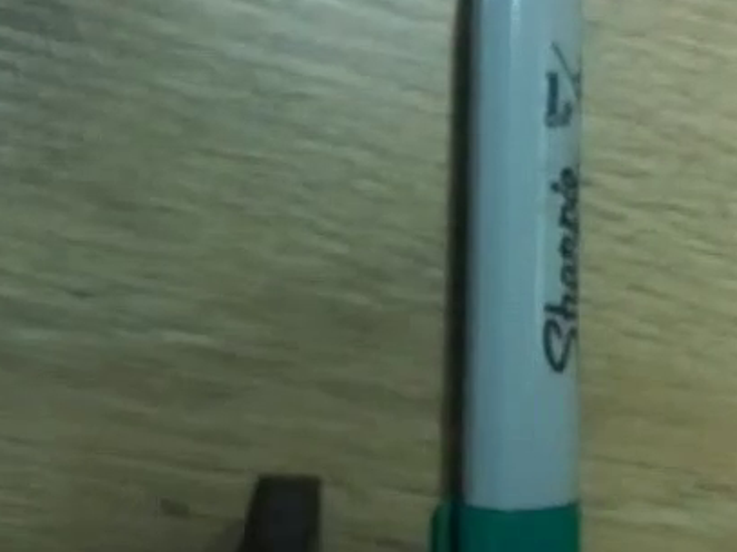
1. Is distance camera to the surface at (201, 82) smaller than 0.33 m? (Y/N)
Y
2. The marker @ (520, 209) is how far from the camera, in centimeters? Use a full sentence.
Relative to the camera, the marker @ (520, 209) sits at a depth of 18.6 cm.
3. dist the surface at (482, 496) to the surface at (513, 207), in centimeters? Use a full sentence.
The vector from the surface at (482, 496) to the surface at (513, 207) has a length of 4.2 cm.
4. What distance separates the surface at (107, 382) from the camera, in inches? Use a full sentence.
The camera is separated from the surface at (107, 382) by 7.8 in.
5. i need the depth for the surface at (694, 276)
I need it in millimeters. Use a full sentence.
The estimated depth of the surface at (694, 276) from the camera is 208 mm.
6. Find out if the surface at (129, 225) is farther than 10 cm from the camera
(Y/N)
Y
